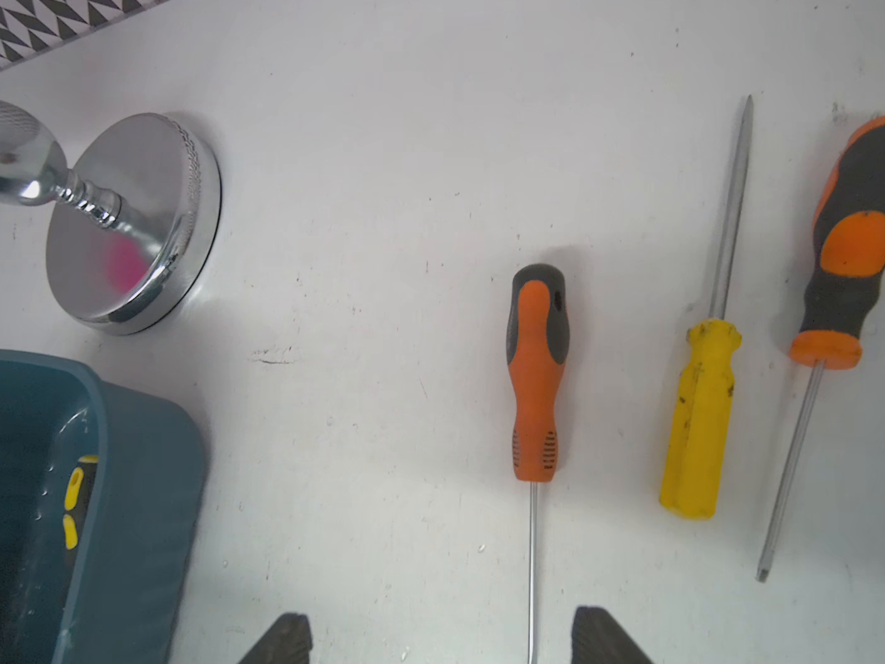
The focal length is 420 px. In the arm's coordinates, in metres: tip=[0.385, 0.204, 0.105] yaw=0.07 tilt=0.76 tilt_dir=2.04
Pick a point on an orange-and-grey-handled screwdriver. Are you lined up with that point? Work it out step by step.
Orange-and-grey-handled screwdriver: pixel (535, 342)
Where the gripper would land, going straight down: (501, 562)
Offset right in the image: about 0.022 m
Offset up in the image: about 0.082 m
Image right, in the arm's axes = (cos(yaw), sin(yaw)) = (cos(0.07), sin(0.07)) = (0.998, 0.070)
Image up, in the arm's axes = (-sin(yaw), cos(yaw)) = (-0.070, 0.998)
Move = offset right * image right + offset up * image up = 0.022 * (0.998, 0.070) + 0.082 * (-0.070, 0.998) = (0.016, 0.083) m
New position = tip + move = (0.385, 0.204) + (0.016, 0.083) = (0.401, 0.287) m
Length of the move = sqrt(0.016^2 + 0.083^2) = 0.085 m
Lined up (within 0.02 m)? 0.085 >= 0.02, so no
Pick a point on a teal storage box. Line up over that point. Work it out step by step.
Teal storage box: pixel (0, 636)
Where the gripper would land, going straight down: (501, 562)
Offset right in the image: about -0.325 m
Offset up in the image: about -0.059 m
Image right, in the arm's axes = (cos(yaw), sin(yaw)) = (cos(0.07), sin(0.07)) = (0.998, 0.070)
Image up, in the arm's axes = (-sin(yaw), cos(yaw)) = (-0.070, 0.998)
Move = offset right * image right + offset up * image up = -0.325 * (0.998, 0.070) + (-0.059) * (-0.070, 0.998) = (-0.320, -0.082) m
New position = tip + move = (0.385, 0.204) + (-0.320, -0.082) = (0.065, 0.122) m
Length of the move = sqrt((-0.320)^2 + (-0.082)^2) = 0.330 m
Lined up to begin with (within 0.02 m)? 0.330 >= 0.02, so no
